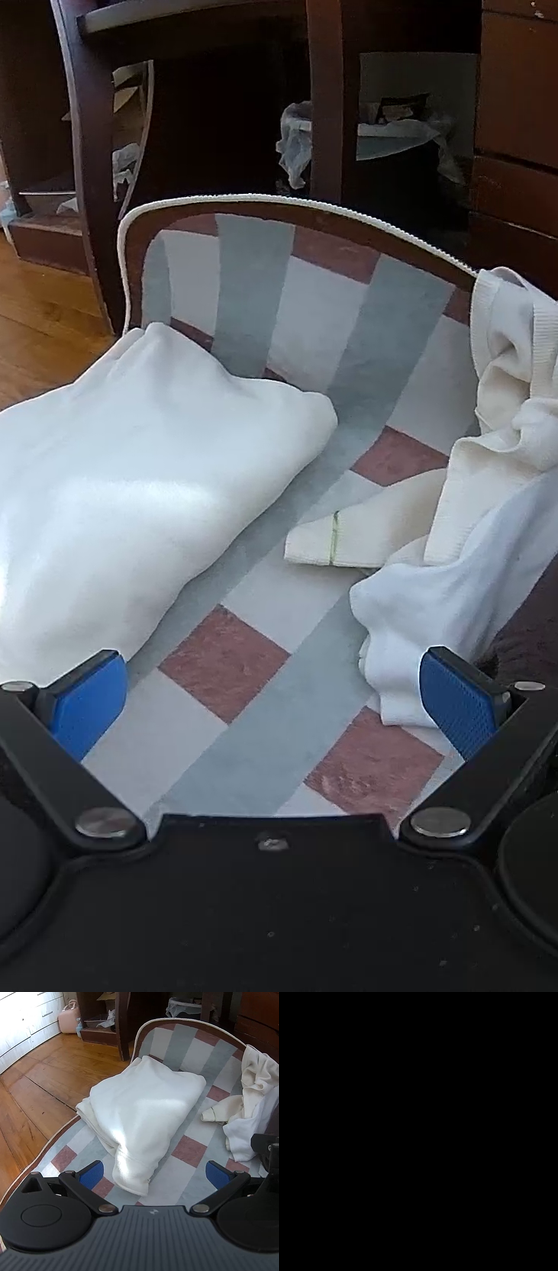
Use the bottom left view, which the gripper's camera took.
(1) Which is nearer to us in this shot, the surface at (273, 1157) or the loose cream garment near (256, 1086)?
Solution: Looks like the surface at (273, 1157).
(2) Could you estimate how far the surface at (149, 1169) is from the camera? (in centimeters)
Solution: That's 30.4 centimeters.
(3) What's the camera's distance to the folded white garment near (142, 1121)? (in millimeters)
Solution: The camera is 331 millimeters from the folded white garment near (142, 1121).
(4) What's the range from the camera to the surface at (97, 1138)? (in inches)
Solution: I'd estimate 15.8 inches.
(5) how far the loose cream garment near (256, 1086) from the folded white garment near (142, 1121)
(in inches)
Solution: approx 11.4 inches
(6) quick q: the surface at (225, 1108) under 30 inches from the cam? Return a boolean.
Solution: True
